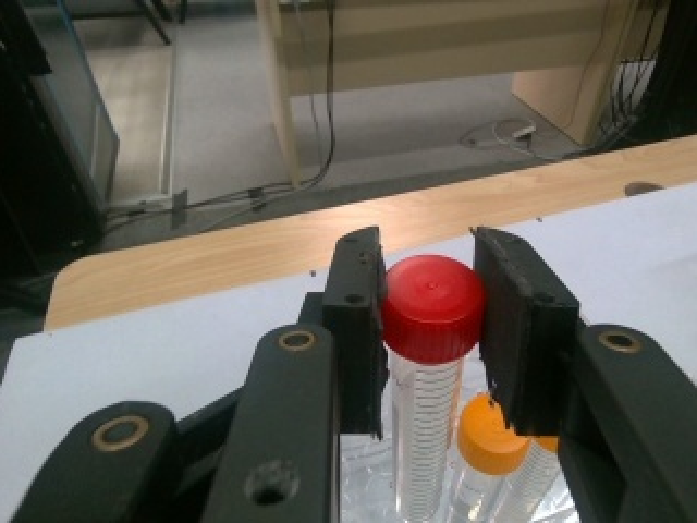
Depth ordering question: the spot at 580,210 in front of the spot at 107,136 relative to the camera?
yes
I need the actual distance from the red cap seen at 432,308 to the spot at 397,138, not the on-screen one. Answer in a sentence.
The direct distance between the red cap seen at 432,308 and the spot at 397,138 works out to 1.89 m.
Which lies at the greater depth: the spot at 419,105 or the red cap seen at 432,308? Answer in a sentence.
In terms of distance to the camera, between the spot at 419,105 and the red cap seen at 432,308 the larger belongs to the spot at 419,105.
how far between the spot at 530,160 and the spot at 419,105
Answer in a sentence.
distance from the spot at 530,160 to the spot at 419,105 is roughly 0.63 m
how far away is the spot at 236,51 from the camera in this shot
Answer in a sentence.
The distance from the camera to the spot at 236,51 is 2.83 m.
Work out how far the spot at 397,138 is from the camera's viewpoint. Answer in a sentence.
The z-distance from the camera to the spot at 397,138 is 1.90 m.
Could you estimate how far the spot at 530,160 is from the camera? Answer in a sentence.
The spot at 530,160 lies at roughly 1.73 m from the camera.
